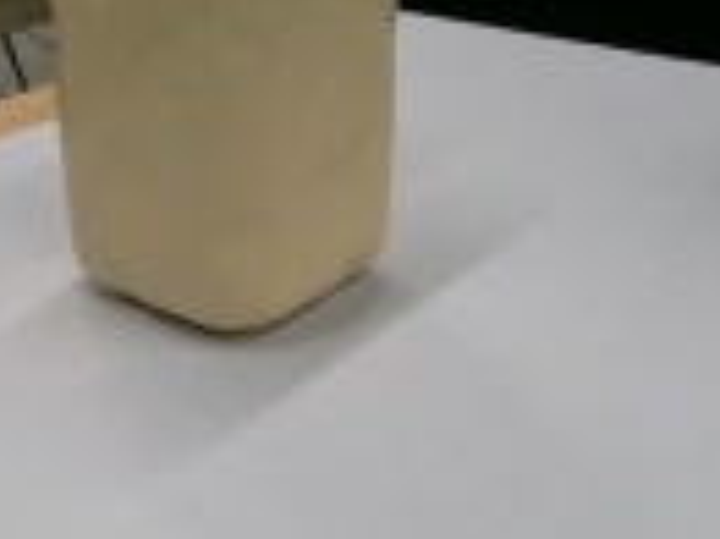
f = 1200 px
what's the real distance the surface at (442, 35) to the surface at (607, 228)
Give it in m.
0.260 metres

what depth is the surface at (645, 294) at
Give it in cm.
39.1 centimetres

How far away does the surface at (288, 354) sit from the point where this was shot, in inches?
13.8 inches

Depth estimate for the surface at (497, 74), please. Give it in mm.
605 millimetres

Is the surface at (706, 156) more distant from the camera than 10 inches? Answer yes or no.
Yes

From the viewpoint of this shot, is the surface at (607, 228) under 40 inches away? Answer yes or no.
Yes

